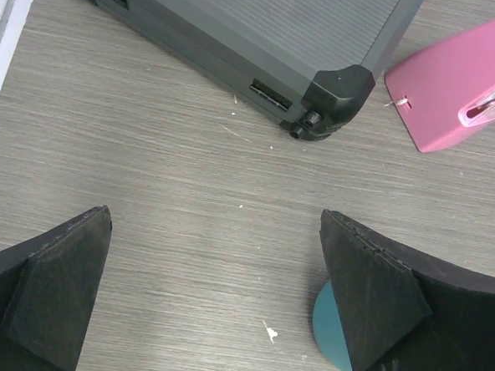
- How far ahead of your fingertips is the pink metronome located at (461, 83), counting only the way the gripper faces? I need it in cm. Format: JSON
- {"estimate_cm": 20}
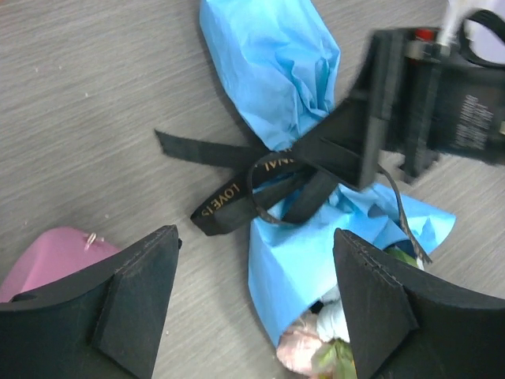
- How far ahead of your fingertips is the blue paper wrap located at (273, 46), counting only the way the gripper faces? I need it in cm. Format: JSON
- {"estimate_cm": 24}
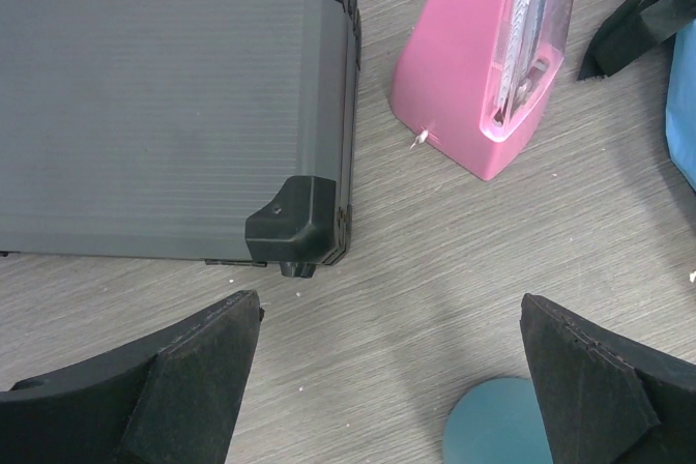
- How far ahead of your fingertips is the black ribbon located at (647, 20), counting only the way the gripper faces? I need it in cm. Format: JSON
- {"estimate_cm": 23}
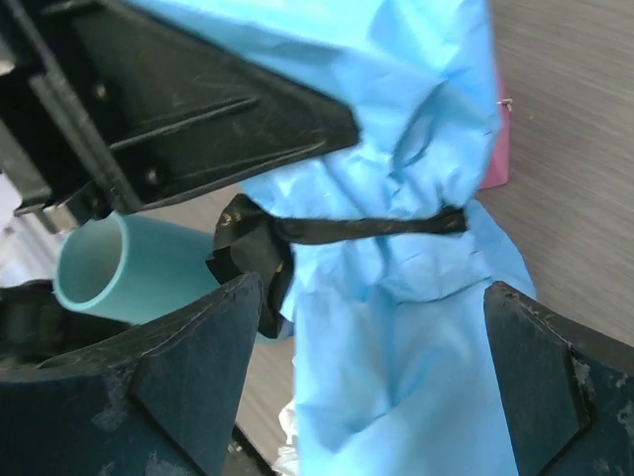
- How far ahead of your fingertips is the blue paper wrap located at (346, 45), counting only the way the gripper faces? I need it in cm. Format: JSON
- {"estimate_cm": 3}
